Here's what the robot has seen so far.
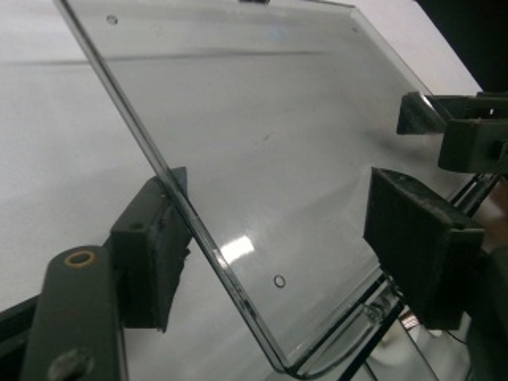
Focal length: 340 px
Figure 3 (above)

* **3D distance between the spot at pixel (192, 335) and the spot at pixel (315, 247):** 0.059 m
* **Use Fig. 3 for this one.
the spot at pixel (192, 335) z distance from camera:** 0.103 m
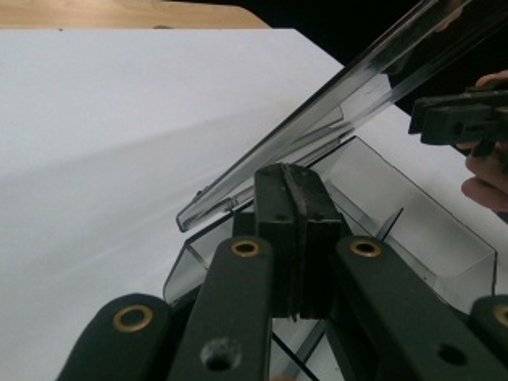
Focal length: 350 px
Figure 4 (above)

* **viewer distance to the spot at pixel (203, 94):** 0.293 m
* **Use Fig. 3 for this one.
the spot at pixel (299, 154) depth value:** 0.170 m
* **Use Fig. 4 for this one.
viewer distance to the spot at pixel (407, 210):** 0.256 m
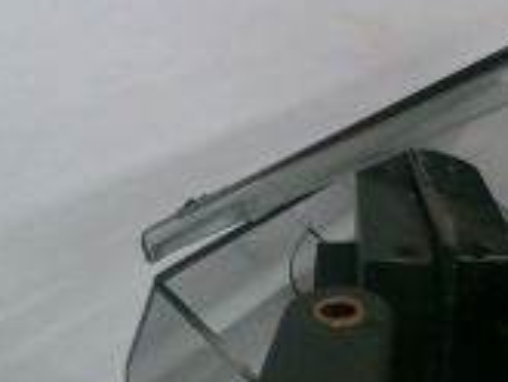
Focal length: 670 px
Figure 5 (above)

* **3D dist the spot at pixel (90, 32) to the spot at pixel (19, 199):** 0.090 m
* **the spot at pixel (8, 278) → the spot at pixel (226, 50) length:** 0.143 m
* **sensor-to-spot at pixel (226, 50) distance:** 0.281 m
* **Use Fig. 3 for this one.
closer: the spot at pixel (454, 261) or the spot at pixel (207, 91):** the spot at pixel (454, 261)
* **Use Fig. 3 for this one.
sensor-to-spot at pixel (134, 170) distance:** 0.117 m
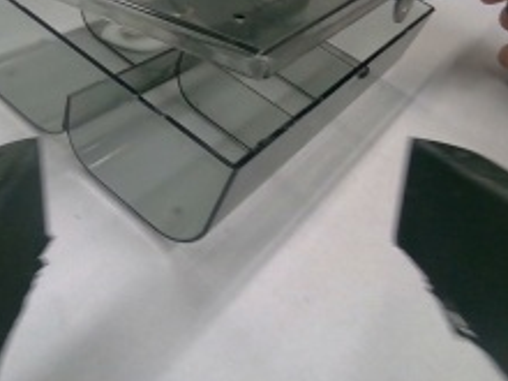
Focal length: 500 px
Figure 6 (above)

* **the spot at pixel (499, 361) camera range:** 0.084 m
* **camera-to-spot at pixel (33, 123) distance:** 0.173 m
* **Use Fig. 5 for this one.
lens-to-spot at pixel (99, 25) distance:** 0.263 m
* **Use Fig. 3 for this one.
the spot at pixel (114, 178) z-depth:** 0.112 m
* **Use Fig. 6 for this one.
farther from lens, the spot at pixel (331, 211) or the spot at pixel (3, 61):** the spot at pixel (331, 211)
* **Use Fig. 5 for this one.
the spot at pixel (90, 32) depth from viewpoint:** 0.257 m
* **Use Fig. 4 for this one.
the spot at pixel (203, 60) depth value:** 0.338 m
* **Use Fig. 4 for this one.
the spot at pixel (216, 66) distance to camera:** 0.343 m
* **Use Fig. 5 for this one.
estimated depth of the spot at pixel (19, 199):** 0.191 m
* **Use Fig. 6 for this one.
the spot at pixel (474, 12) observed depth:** 0.416 m
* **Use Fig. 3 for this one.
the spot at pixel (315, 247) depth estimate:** 0.137 m
